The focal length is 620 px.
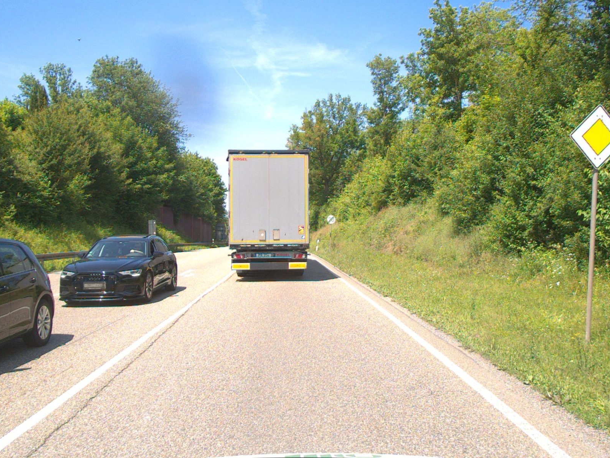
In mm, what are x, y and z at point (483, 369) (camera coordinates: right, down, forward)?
(1932, 1440, 6670)

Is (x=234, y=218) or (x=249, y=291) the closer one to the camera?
(x=249, y=291)

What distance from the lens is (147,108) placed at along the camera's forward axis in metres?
74.8

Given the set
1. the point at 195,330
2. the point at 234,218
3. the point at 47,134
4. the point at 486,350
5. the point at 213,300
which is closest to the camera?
the point at 486,350

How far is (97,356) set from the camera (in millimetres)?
7373

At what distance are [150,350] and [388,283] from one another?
10.4m

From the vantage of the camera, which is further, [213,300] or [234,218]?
[234,218]

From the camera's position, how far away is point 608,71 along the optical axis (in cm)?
1761

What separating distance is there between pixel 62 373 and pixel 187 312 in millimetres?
5085

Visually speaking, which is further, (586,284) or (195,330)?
(586,284)

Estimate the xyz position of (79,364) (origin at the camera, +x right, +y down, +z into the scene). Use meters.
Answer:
(-2.53, 1.45, 6.89)

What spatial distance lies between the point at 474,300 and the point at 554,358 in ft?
17.5

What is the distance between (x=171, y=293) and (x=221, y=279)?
4.49 m

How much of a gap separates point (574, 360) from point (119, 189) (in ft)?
158

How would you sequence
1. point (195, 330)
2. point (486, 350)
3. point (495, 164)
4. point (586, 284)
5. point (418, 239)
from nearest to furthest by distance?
point (486, 350) → point (195, 330) → point (586, 284) → point (495, 164) → point (418, 239)

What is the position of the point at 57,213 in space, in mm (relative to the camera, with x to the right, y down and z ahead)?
(-16163, -942, 40144)

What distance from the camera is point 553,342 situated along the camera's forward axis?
784 cm

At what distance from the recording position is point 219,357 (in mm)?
7356

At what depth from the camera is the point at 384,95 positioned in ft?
189

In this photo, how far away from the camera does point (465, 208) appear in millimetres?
22263

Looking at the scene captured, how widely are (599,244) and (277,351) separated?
9.63 m

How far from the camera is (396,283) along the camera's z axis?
691 inches

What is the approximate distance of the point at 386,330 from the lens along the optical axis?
30.3 feet
